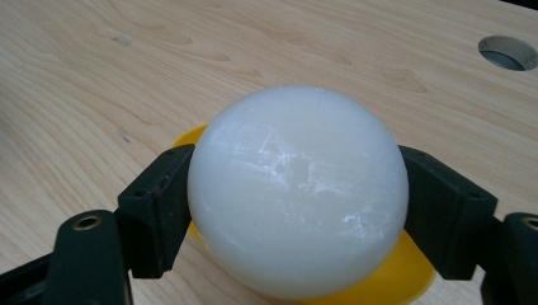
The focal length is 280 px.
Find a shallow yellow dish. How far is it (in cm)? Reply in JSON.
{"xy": [400, 280], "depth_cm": 9.9}
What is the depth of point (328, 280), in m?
0.070
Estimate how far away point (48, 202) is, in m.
0.186
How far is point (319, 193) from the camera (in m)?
0.073
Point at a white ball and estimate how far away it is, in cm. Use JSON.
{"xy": [297, 174], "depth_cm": 7.5}
